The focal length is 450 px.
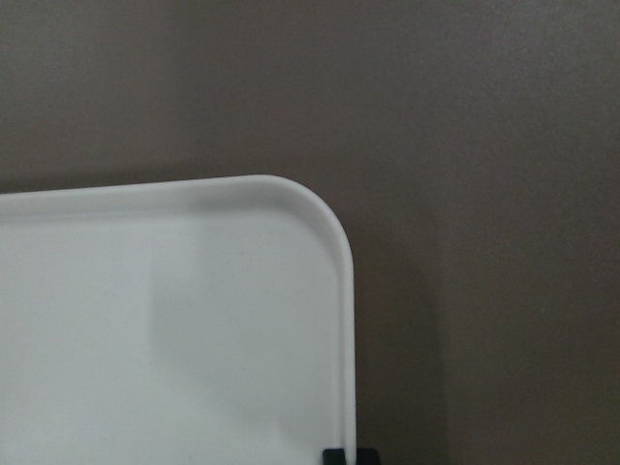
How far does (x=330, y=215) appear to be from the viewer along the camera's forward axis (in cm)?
16.3

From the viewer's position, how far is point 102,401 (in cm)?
17.7

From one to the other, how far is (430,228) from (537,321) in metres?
0.05

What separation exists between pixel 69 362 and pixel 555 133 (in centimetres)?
20.6

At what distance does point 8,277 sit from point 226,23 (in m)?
0.14

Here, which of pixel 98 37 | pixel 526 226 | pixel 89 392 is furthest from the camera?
pixel 98 37

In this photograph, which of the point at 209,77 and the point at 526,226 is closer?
the point at 526,226

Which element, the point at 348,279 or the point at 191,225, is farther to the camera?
the point at 191,225

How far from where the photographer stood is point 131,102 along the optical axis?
0.652 ft

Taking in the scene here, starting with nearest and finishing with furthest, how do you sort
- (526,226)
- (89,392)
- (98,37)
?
(526,226) < (89,392) < (98,37)

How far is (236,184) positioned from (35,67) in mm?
127

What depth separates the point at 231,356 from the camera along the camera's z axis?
170 mm

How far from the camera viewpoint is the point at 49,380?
0.18m

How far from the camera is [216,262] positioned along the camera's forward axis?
17.6cm

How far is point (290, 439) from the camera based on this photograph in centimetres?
16.2

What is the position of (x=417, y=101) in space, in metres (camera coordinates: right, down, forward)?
(0.040, -0.049, 0.168)

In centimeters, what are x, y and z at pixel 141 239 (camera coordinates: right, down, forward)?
(-6.9, 0.4, 18.3)

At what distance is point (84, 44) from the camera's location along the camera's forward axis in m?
0.21

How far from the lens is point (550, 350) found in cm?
15.4

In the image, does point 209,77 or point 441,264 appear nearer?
point 441,264

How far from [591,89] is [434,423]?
0.426 feet

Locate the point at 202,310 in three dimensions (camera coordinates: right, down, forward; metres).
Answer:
(-0.042, 0.031, 0.174)

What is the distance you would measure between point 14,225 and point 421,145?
0.18 m
